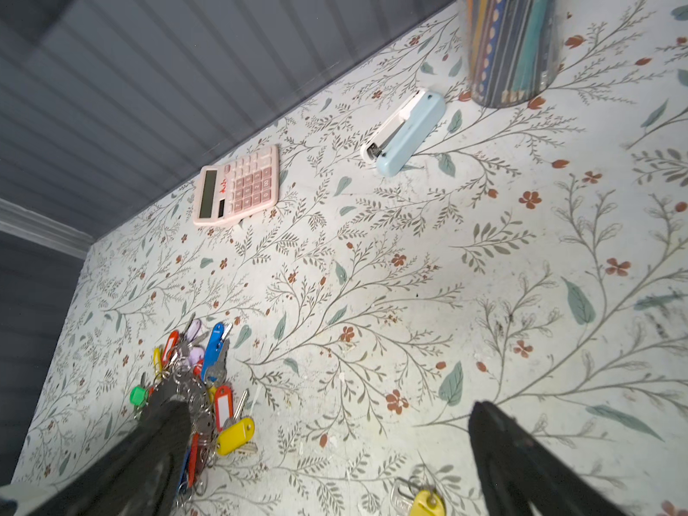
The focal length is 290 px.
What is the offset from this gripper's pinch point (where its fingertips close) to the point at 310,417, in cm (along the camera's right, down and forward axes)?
(-2.9, 10.0, 19.5)

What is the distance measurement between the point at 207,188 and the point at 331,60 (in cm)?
29.1

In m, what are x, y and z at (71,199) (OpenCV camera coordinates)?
(-0.643, -0.128, 0.646)

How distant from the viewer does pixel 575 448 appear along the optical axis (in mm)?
200

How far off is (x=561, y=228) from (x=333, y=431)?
26.1cm

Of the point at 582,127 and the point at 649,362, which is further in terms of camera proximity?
the point at 582,127

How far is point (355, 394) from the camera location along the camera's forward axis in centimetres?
27.8

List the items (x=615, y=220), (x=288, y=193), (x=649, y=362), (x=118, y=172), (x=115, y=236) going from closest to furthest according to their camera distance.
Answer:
1. (x=649, y=362)
2. (x=615, y=220)
3. (x=288, y=193)
4. (x=118, y=172)
5. (x=115, y=236)

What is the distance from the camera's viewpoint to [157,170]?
0.62 metres

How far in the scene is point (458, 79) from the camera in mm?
358

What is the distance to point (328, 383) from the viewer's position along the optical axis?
0.965ft

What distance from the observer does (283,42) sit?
0.45 metres

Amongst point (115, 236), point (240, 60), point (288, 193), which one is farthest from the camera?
point (115, 236)

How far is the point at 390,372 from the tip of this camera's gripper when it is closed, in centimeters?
18.9

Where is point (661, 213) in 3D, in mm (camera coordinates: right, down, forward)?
(233, -30, 224)

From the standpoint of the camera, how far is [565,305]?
0.23 metres

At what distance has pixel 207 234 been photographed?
49.1cm

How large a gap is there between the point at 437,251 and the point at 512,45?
18.3cm

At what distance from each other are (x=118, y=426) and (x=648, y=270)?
2.058 ft

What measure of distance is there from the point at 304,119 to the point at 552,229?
385 millimetres

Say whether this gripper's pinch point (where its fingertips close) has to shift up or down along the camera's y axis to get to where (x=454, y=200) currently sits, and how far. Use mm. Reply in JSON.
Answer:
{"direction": "up", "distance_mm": 104}

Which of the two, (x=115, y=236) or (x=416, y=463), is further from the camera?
(x=115, y=236)

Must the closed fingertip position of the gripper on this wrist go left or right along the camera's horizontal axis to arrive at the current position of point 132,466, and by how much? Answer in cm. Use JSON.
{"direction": "left", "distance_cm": 4.3}

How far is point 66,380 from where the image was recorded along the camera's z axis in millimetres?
536

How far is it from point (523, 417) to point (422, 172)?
234 mm

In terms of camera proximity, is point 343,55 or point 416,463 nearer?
point 416,463

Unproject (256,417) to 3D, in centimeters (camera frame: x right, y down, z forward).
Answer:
(-9.8, 16.5, 31.8)
